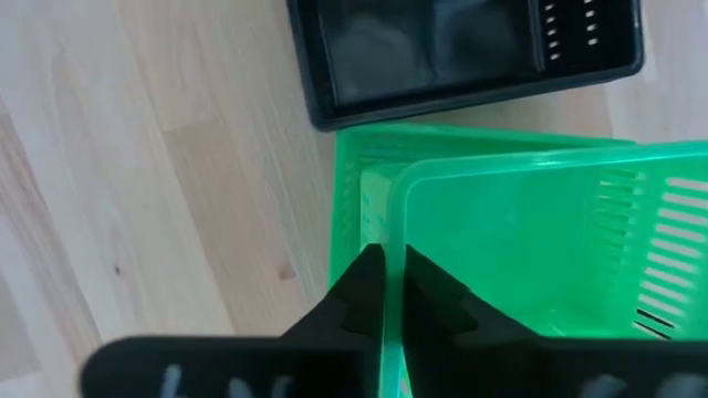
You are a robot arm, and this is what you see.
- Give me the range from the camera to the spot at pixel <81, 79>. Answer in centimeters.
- 23.7cm.
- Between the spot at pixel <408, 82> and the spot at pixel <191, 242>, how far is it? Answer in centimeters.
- 18.5cm.
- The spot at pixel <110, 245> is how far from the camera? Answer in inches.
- 9.8in.
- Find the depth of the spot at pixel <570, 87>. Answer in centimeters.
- 16.8cm.
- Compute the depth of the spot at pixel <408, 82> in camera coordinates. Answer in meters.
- 0.222m.
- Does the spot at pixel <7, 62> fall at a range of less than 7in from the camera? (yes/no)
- No.
